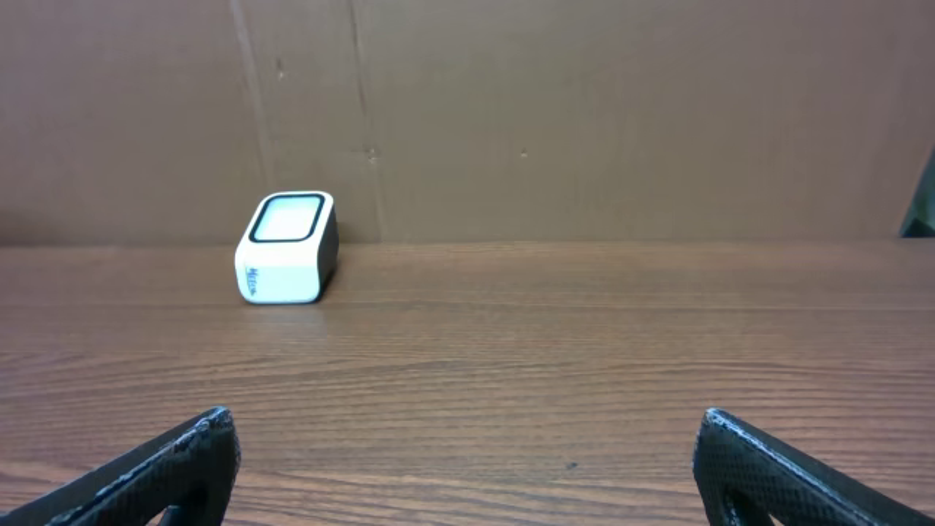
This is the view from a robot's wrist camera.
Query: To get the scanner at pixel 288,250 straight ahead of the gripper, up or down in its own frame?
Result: down
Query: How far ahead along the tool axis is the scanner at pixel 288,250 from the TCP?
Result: about 384 millimeters
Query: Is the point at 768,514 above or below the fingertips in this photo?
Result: below
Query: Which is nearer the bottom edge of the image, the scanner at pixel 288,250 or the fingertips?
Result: the fingertips
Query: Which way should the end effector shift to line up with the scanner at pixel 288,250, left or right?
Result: left
